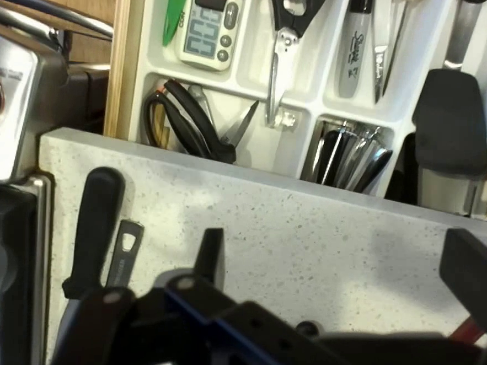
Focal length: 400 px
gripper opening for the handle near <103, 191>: 3.2 cm
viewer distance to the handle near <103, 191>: 34.7 cm
